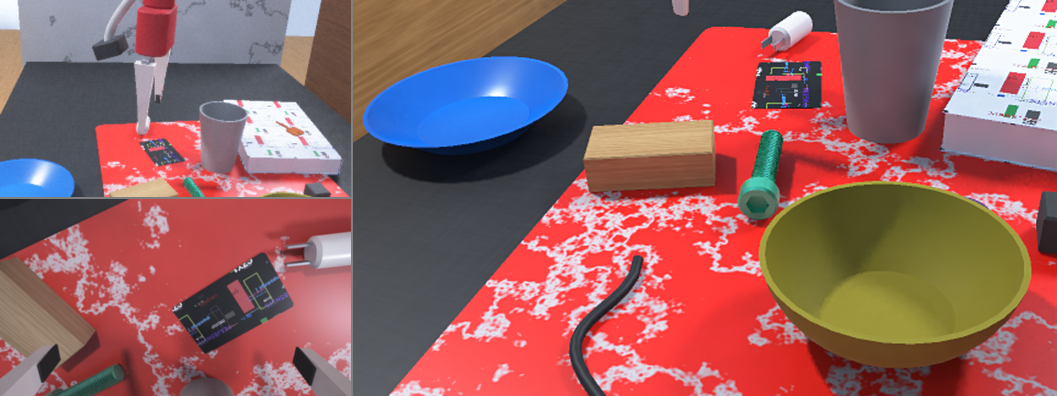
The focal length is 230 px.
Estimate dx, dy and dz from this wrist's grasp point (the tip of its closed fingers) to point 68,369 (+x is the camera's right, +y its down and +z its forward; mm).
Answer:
(-101, 43, 113)

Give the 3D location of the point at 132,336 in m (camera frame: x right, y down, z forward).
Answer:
(-0.038, 0.035, 0.204)

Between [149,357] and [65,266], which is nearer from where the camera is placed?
[65,266]

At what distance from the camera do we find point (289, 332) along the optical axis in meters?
0.197

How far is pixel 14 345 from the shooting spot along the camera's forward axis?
0.588ft

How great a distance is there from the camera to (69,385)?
225mm

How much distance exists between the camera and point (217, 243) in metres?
0.173

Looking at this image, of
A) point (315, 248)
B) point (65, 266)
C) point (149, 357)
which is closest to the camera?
point (315, 248)

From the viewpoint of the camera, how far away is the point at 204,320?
7.68 inches

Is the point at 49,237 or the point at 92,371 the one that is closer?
the point at 49,237

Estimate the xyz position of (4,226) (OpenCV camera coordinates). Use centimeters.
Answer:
(-13.1, -5.4, 17.6)

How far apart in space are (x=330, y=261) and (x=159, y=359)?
0.155m

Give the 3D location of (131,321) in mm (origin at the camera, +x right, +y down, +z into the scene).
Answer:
(-38, 21, 199)

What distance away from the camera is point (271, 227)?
0.551 feet

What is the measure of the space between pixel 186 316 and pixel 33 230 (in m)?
0.137

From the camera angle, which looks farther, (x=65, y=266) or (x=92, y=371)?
(x=92, y=371)

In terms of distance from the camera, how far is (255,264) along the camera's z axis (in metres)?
0.177

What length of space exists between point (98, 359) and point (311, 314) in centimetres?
19.1

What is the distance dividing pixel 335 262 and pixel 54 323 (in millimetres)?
202

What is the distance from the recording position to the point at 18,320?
0.171 m

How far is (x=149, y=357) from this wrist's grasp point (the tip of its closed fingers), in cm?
11.3

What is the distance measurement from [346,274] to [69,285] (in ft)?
0.718

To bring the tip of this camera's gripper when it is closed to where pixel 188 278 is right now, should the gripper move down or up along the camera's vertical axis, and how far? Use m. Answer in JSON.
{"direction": "up", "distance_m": 0.041}

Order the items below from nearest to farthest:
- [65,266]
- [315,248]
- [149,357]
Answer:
[315,248]
[65,266]
[149,357]

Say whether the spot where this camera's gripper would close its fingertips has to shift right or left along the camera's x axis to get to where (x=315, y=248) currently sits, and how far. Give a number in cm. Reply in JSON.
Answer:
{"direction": "right", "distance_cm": 9.4}

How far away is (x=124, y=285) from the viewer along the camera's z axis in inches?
7.37

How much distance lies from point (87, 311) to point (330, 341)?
21.1 cm
